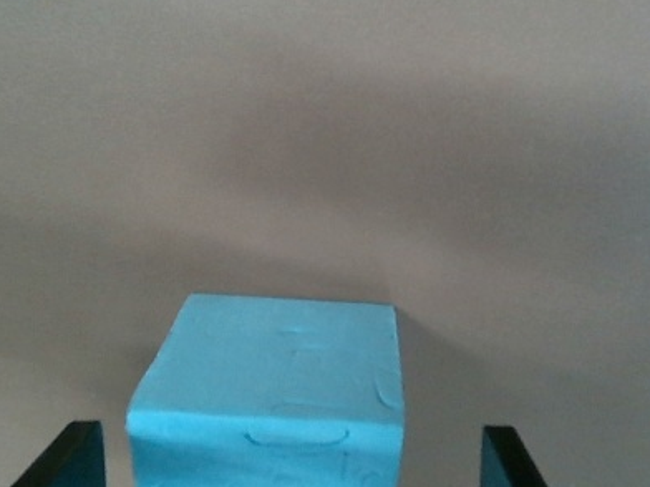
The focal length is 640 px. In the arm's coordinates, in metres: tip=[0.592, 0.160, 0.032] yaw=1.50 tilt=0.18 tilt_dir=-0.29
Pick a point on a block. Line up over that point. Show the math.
Block: pixel (264, 418)
Going straight down, the gripper lands at: (298, 439)
Gap right in the picture ≈ -0.006 m
Gap up in the picture ≈ 0.022 m
Picture right, in the arm's axes = (cos(yaw), sin(yaw)) = (cos(1.50), sin(1.50)) = (0.071, 0.997)
Picture up, in the arm's axes = (-sin(yaw), cos(yaw)) = (-0.997, 0.071)
Move = gap right * picture right + gap up * picture up = -0.006 * (0.071, 0.997) + 0.022 * (-0.997, 0.071) = (-0.022, -0.004) m
Goal = tip + move = (0.592, 0.160) + (-0.022, -0.004) = (0.570, 0.156) m
Length of the move = sqrt((-0.022)^2 + (-0.004)^2) = 0.022 m
Lined up to begin with (within 0.02 m)? 0.022 >= 0.02, so no
